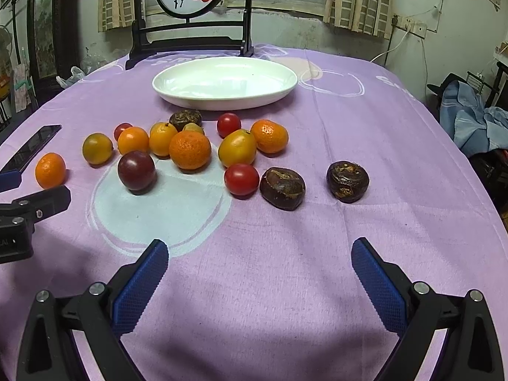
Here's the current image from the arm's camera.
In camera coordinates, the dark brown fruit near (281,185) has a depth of 0.189 m.
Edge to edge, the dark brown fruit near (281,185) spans 0.039 m.
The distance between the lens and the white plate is 0.396 m.
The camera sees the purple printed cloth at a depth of 0.131 m.
